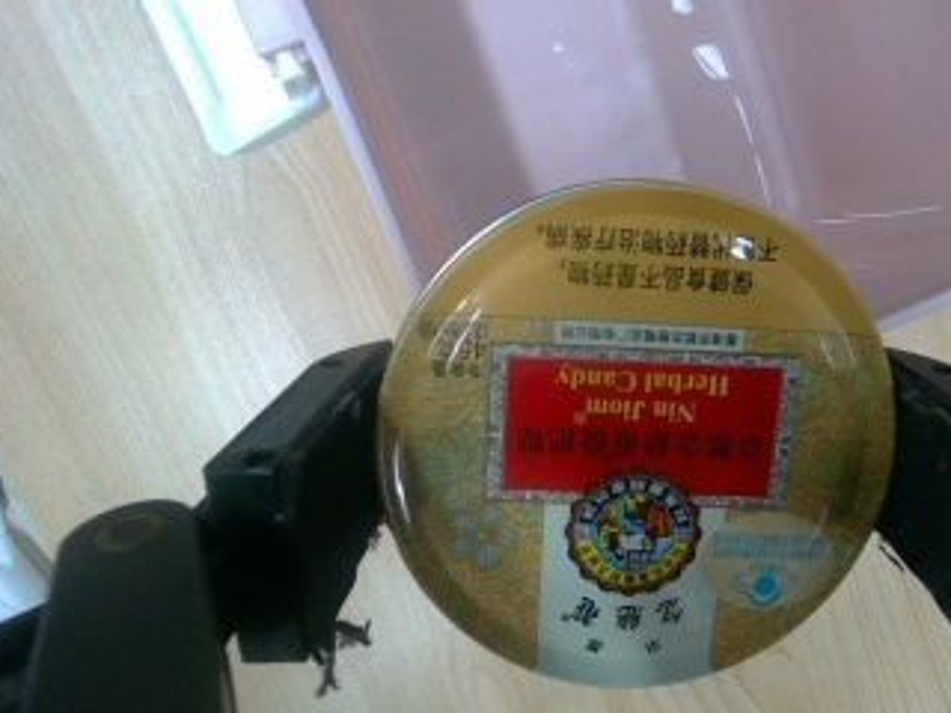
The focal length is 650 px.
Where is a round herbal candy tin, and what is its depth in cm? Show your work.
Location: (637, 408)
Edges: (381, 433), (890, 433)
Span in the image = 890 - 381 = 509 px
Physical span ~ 6.5 cm
Distance = focal length * physical span / span in the image = 650 * 6.5 / 509 = 8.3 cm
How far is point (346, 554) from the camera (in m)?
0.080
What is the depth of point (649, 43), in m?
0.243
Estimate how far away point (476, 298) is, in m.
0.077
